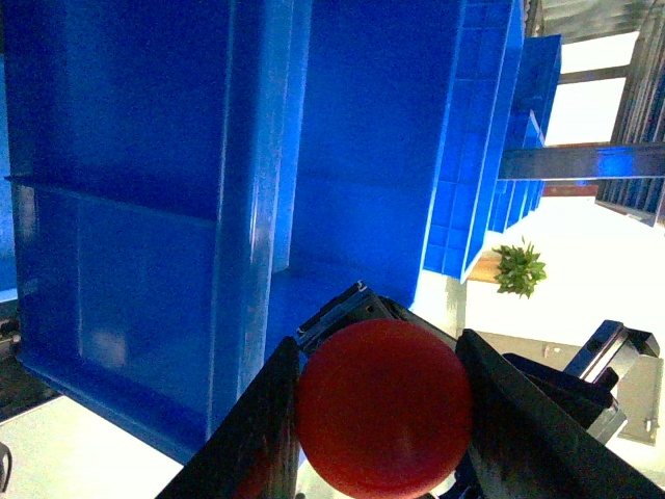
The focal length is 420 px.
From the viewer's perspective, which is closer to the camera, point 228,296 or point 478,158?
point 228,296

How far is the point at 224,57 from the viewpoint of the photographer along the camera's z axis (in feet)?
0.445

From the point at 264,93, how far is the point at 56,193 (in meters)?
0.125

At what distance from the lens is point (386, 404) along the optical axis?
0.080m

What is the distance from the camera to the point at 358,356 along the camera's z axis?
82mm

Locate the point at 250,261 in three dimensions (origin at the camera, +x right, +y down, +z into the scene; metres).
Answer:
(-0.028, 0.002, 0.146)

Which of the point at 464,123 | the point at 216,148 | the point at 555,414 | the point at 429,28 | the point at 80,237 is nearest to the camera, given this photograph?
the point at 555,414

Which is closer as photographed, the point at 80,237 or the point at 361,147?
the point at 80,237

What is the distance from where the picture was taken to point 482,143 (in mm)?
573

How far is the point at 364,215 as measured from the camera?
0.481 m

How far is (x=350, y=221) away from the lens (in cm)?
48.7

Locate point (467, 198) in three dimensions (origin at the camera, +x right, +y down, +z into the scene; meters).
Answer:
(0.194, -0.082, 0.594)

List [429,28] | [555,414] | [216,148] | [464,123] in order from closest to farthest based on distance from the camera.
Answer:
[555,414] < [216,148] < [429,28] < [464,123]

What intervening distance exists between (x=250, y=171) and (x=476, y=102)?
0.517 metres

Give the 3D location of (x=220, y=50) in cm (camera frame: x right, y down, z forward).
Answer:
(-3.7, -6.8, 13.7)

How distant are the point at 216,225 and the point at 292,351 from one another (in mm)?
73

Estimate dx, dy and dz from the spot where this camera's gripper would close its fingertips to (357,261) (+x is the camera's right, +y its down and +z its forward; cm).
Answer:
(2.2, -1.4, 39.0)

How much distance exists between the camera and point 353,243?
0.490 m

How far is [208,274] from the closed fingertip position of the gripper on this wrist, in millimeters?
78

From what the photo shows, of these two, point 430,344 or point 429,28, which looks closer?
point 430,344

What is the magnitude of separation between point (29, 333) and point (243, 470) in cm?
23.4

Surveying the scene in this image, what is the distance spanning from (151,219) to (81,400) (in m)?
0.112

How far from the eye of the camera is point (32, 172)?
0.202 metres

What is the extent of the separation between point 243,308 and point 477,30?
0.560m

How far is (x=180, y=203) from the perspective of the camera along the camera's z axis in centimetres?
15.6

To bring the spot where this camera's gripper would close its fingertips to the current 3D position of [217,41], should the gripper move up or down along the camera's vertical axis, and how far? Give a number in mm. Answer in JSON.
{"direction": "up", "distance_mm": 92}

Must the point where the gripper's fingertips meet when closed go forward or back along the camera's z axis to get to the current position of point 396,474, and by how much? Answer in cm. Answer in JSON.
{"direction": "back", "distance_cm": 2.4}
